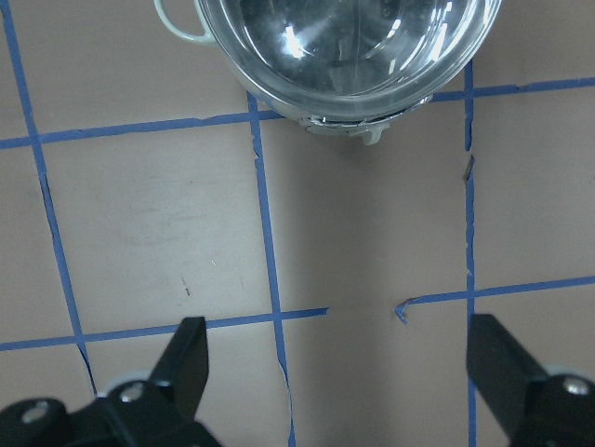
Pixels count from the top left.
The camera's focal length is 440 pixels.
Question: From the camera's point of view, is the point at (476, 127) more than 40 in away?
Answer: No.

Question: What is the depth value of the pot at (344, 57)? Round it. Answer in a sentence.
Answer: Seen from the camera, the pot at (344, 57) lies at a depth of 17 in.

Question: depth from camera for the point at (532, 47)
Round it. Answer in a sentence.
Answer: From the lens, the point at (532, 47) is about 19 in away.

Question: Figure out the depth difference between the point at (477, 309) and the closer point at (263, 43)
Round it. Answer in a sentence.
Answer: Seen from the camera, the point at (477, 309) lies further off than the point at (263, 43) by about 4 in.

